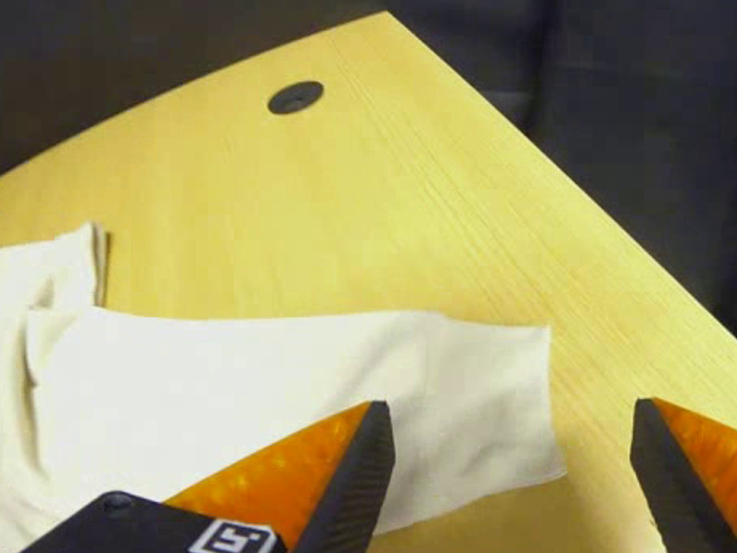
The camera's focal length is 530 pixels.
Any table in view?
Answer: yes
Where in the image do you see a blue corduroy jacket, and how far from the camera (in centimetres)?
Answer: not found
